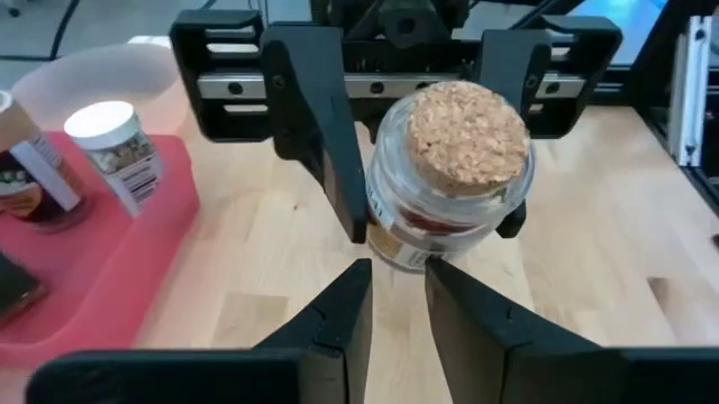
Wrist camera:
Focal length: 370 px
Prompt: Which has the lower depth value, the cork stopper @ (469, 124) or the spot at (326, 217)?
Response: The cork stopper @ (469, 124).

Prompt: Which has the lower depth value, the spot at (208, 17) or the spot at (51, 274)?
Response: The spot at (208, 17).

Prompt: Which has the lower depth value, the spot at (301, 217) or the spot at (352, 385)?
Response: The spot at (352, 385).

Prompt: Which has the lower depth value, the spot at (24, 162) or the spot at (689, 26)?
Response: The spot at (24, 162).

